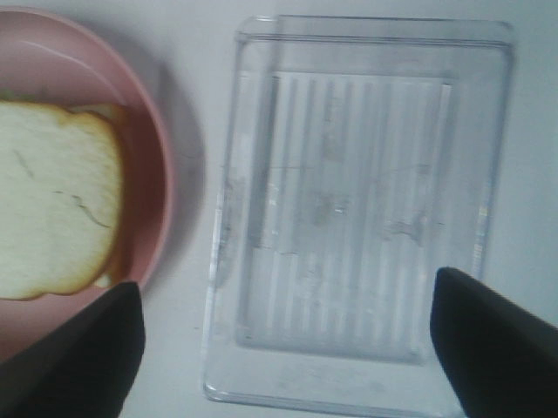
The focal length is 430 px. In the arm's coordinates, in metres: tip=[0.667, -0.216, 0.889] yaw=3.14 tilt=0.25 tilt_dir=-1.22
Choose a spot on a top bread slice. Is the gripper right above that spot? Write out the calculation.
Top bread slice: at (52, 196)
Going straight down, the gripper lands at: (295, 212)
Gap right in the picture: about -0.123 m
Gap up in the picture: about 0.014 m
Picture right, in the arm's axes = (cos(yaw), sin(yaw)) = (cos(3.14), sin(3.14)) = (-1.000, 0.002)
Picture up, in the arm's axes = (-sin(yaw), cos(yaw)) = (-0.002, -1.000)
Move = gap right * picture right + gap up * picture up = -0.123 * (-1.000, 0.002) + 0.014 * (-0.002, -1.000) = (0.123, -0.014) m
Goal = tip + move = (0.667, -0.216) + (0.123, -0.014) = (0.790, -0.230) m
Distance to move = sqrt(0.123^2 + (-0.014)^2) = 0.124 m
Lined up (within 0.02 m)? 0.124 >= 0.02, so no
